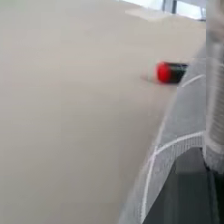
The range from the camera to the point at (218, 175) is 7 centimetres.
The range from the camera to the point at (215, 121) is 7 centimetres.
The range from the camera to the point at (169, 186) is 7 centimetres.
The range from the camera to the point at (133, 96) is 29 centimetres.
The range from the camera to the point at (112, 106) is 27 centimetres.
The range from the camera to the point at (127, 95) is 29 centimetres.
